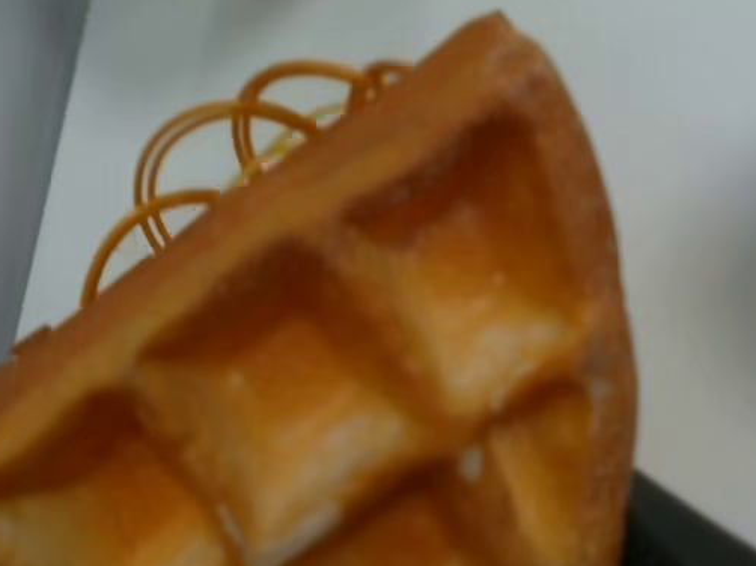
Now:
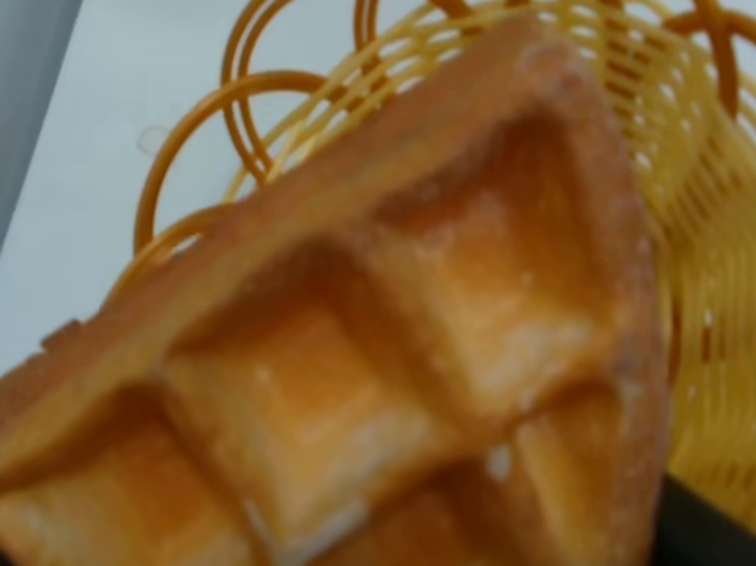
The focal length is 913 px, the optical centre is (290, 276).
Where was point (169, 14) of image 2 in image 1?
[136, 141]
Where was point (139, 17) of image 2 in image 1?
[115, 145]
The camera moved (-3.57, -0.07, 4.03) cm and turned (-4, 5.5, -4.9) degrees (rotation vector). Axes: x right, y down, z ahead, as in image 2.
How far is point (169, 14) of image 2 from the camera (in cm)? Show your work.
In image 1: (136, 141)
Lens distortion: small
Corrected for the turn = (136, 141) rotated by (4, -5.5, 4.9) degrees = (57, 55)
Parallax in x = 57 - 169 = -112 px
Pixels from centre = 57 - 290 = -233 px
Depth = (focal length * move right - pixels from centre * move ahead) / parallax = (913 * (-3.57) - (-233) * 4.03) / (-112) = (-3259.41 - (-938.99)) / (-112) = -2320.42 / (-112) = 20.7 cm
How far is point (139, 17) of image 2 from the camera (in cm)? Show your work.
In image 1: (115, 145)
Lens distortion: small
Corrected for the turn = (115, 145) rotated by (4, -5.5, 4.9) degrees = (34, 56)
Parallax in x = 34 - 139 = -105 px
Pixels from centre = 34 - 290 = -256 px
Depth = (focal length * move right - pixels from centre * move ahead) / parallax = (913 * (-3.57) - (-256) * 4.03) / (-105) = (-3259.41 - (-1031.68)) / (-105) = -2227.73 / (-105) = 21.2 cm
